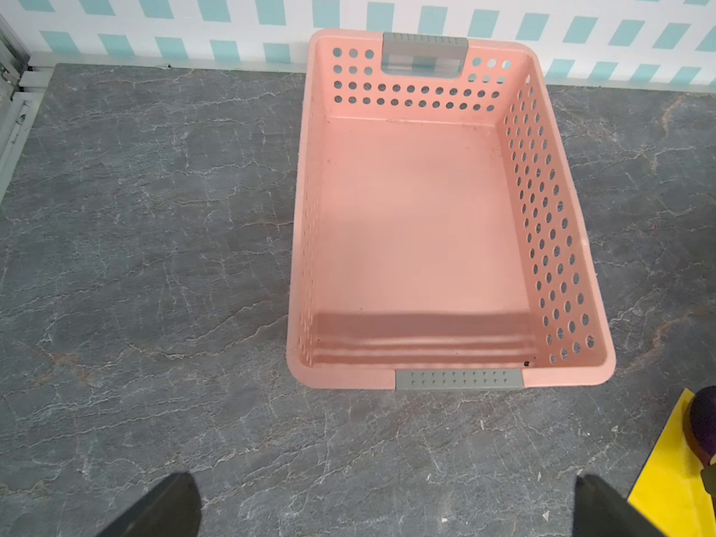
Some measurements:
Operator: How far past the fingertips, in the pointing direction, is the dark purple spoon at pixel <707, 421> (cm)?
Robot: 16.0 cm
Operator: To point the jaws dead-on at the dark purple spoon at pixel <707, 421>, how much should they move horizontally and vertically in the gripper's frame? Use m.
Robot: right 0.261 m / down 0.143 m
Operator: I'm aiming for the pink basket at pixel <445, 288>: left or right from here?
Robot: right
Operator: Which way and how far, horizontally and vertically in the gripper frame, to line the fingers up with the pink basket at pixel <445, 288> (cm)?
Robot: right 6.0 cm / down 7.3 cm
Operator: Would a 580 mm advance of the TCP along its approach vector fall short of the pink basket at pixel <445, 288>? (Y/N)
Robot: N
